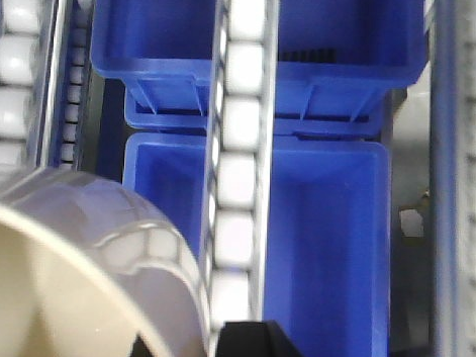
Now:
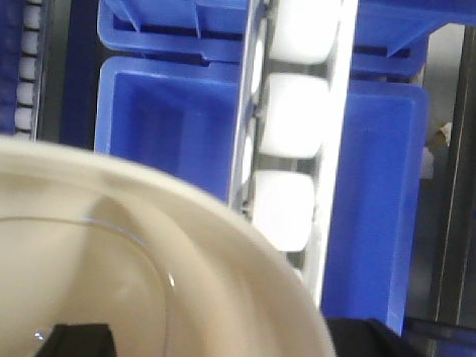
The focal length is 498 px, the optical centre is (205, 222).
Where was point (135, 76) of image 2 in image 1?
[154, 146]
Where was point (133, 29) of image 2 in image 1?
[152, 112]
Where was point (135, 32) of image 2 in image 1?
[153, 114]
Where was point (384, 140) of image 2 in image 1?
[359, 189]
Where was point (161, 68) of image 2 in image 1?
[173, 139]
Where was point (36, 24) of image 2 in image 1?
[75, 118]
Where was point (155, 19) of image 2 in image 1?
[168, 103]
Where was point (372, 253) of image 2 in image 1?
[358, 285]
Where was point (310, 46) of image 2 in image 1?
[247, 86]
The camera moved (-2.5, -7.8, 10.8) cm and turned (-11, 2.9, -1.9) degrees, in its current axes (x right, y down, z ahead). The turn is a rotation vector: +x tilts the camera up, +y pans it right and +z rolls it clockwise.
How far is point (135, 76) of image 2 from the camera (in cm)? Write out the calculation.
In image 1: (154, 146)
Lens distortion: small
Corrected for the turn = (154, 146) rotated by (11, -2.9, 1.9) degrees = (129, 41)
Disparity in y = 41 − 76 = -35 px
Pixels from centre = 41 − 222 = -181 px
Depth = (focal length × move down − pixels from centre × move ahead) / disparity = (498 × (-7.8) − (-181) × 10.8) / (-35) = (-3884.4 − (-1954.8)) / (-35) = -1929.6 / (-35) = 55.1 cm
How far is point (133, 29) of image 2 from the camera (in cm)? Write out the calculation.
In image 1: (152, 112)
Lens distortion: small
Corrected for the turn = (152, 112) rotated by (11, -2.9, 1.9) degrees = (128, 2)
Disparity in y = 2 − 29 = -27 px
Pixels from centre = 2 − 222 = -220 px
Depth = (focal length × move down − pixels from centre × move ahead) / disparity = (498 × (-7.8) − (-220) × 10.8) / (-27) = (-3884.4 − (-2376)) / (-27) = -1508.4 / (-27) = 55.9 cm
